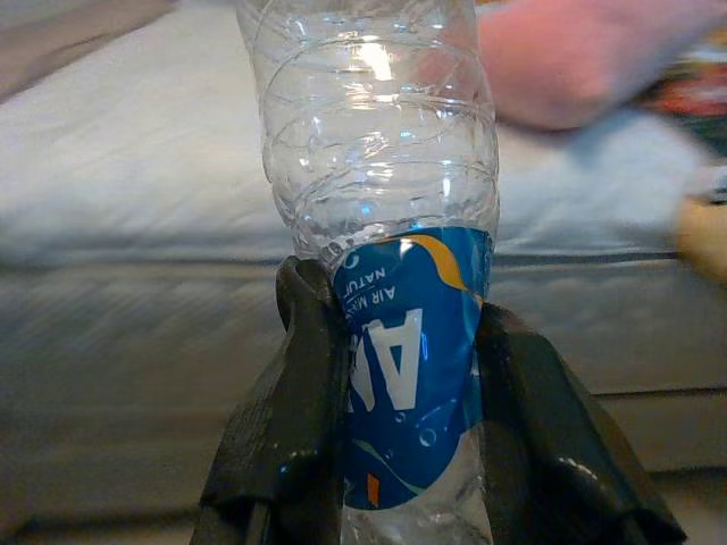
For this image, determine the depth of the point at column 560, row 229.
Answer:
I'd estimate 47.4 cm.
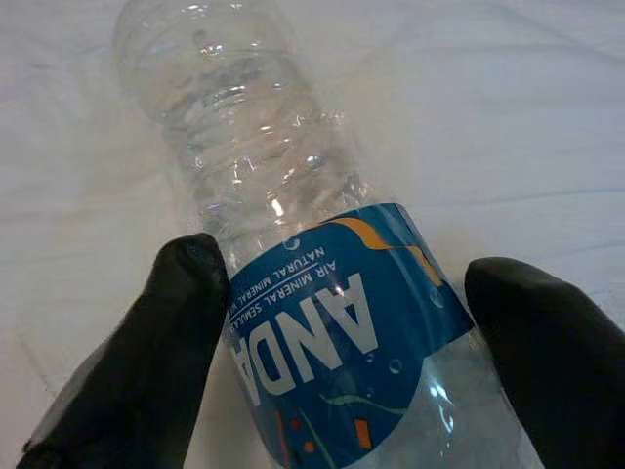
For this image, determine the depth of the point at column 507, row 298.
Answer:
I'd estimate 8.3 cm.
